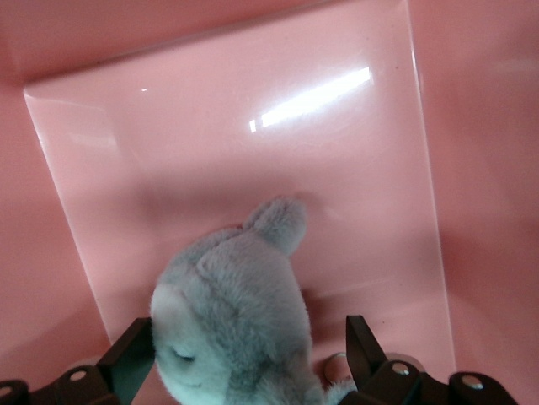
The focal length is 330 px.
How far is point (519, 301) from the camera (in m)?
0.136
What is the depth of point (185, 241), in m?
0.199
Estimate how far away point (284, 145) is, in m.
0.185
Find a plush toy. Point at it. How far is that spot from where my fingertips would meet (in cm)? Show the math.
Where the fingertips would meet: at (249, 322), depth: about 16.4 cm
Plush toy: at (232, 329), depth: about 12.7 cm
Ahead = object depth - fingertip depth = 12.7 - 16.4 = -3.7 cm
Right of the fingertips: about -0.5 cm
Down from the fingertips: about -1.1 cm
Straight-line distance = sqrt(ahead^2 + right^2 + down^2) = sqrt((-3.7)^2 + (-0.5)^2 + (-1.1)^2) = 3.9 cm
